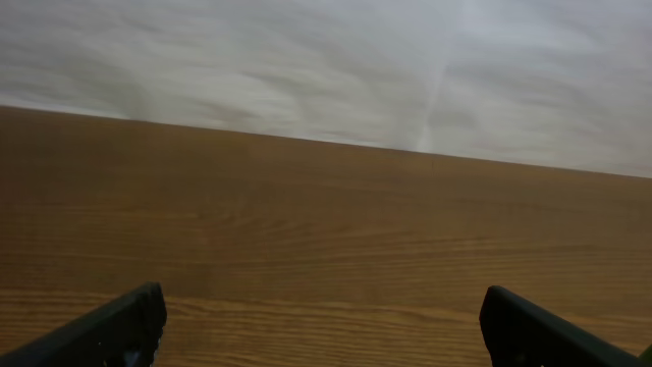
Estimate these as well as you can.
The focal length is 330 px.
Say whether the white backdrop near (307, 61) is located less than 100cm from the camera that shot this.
yep
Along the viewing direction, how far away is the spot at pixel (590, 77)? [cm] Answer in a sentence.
The spot at pixel (590, 77) lies at roughly 60.2cm from the camera.
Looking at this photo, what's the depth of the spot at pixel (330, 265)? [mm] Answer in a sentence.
The spot at pixel (330, 265) sits 354mm from the camera.
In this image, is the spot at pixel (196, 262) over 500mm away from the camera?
nope
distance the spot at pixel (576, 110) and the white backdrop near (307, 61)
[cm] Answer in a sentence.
The distance separating the spot at pixel (576, 110) and the white backdrop near (307, 61) is roughly 52.7cm.
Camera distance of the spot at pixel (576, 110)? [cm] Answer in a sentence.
The spot at pixel (576, 110) sits 63.3cm from the camera.
